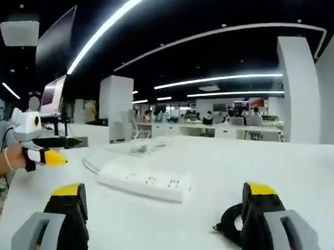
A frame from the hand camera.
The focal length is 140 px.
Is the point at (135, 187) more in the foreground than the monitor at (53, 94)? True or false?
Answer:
True
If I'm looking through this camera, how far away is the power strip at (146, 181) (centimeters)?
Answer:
About 25.8 cm from the camera.
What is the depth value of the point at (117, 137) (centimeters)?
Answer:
The camera is 430.4 cm from the point at (117, 137).
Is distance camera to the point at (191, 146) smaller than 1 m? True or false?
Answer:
True
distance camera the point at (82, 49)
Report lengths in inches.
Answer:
It's 101.2 in away.
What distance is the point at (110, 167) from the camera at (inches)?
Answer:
Close to 11.9 in.
